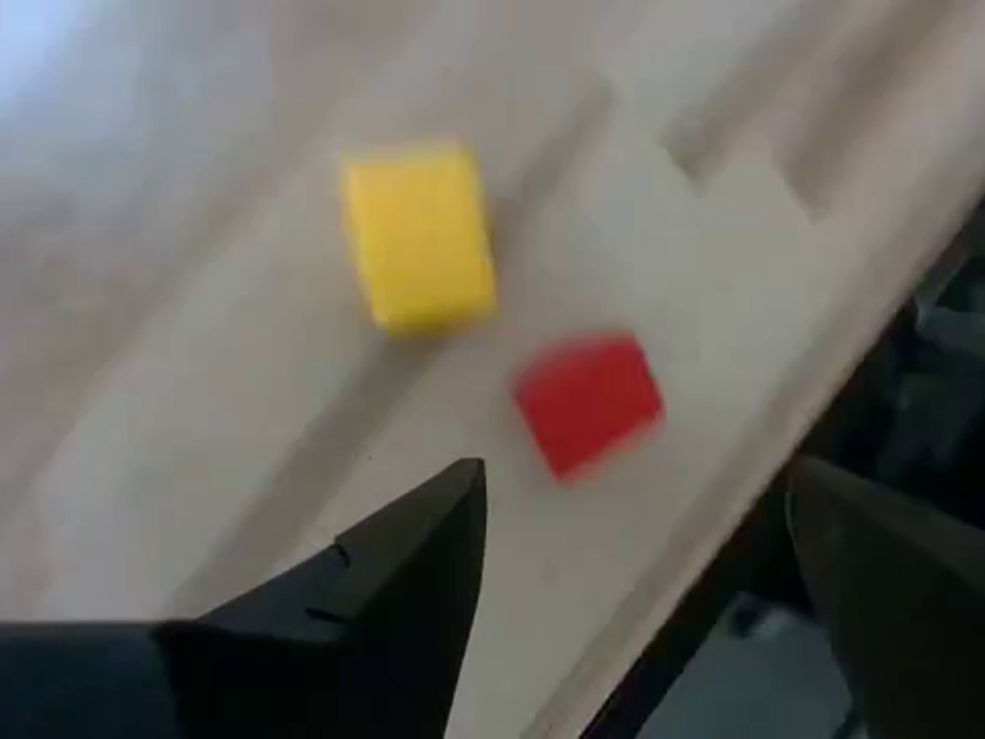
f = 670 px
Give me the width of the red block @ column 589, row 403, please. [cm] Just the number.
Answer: 3.7
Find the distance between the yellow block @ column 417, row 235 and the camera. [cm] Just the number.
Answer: 15.2
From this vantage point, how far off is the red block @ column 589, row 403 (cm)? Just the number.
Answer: 18.3
